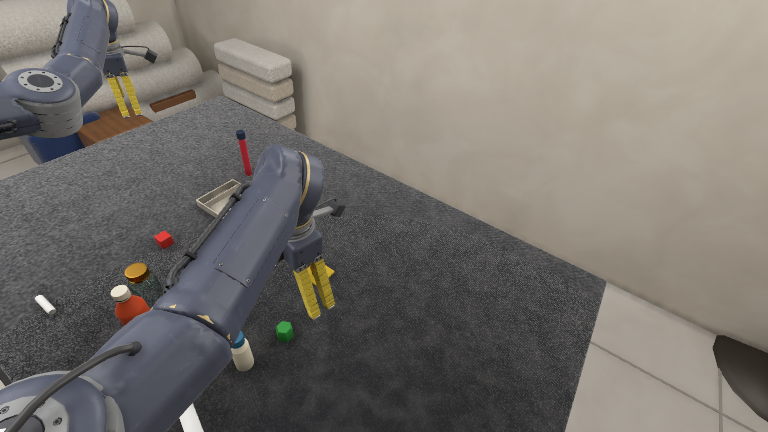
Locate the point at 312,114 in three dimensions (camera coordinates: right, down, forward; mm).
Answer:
(-524, -744, 2716)

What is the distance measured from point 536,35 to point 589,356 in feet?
4.855

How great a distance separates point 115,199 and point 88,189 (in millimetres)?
109

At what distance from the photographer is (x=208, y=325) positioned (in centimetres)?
31.4

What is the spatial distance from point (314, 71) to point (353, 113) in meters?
0.383

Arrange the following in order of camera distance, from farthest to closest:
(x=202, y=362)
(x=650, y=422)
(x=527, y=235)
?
(x=527, y=235), (x=650, y=422), (x=202, y=362)

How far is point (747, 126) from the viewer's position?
138.6 centimetres

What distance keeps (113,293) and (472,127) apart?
1.773 metres

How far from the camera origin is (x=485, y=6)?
1676 millimetres

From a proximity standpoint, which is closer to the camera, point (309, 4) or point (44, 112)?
point (44, 112)

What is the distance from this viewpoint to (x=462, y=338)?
901mm

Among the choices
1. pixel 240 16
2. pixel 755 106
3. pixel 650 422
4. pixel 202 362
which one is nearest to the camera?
pixel 202 362

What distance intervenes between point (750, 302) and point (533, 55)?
4.962 ft

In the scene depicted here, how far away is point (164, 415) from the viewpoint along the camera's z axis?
0.278m

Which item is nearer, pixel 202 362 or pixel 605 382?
pixel 202 362

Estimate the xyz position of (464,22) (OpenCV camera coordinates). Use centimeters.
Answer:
(38.3, -92.2, 176.4)

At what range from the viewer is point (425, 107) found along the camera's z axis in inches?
84.15

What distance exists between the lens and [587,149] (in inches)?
69.06

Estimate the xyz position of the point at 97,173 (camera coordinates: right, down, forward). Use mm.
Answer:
(-950, -141, 1228)

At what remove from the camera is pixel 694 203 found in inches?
63.80

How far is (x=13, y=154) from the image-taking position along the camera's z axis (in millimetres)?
2443

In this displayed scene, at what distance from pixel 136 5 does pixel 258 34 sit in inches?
39.24

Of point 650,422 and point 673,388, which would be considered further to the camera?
point 673,388
